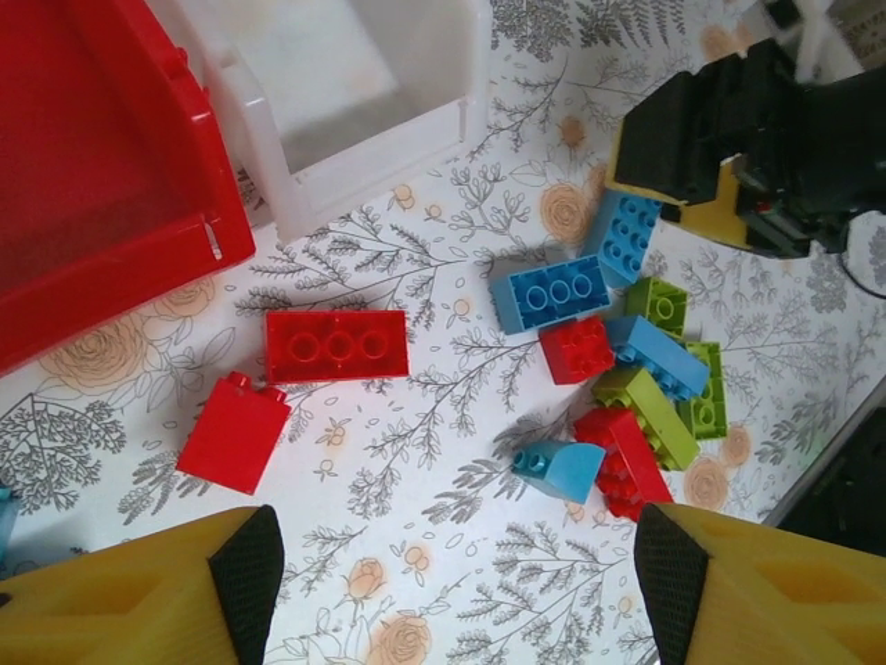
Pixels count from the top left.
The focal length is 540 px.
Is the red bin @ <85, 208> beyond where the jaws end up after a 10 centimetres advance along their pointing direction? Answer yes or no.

Yes

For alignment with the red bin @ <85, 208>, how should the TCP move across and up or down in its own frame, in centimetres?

You'd move 15.6 centimetres left and 2.1 centimetres up.

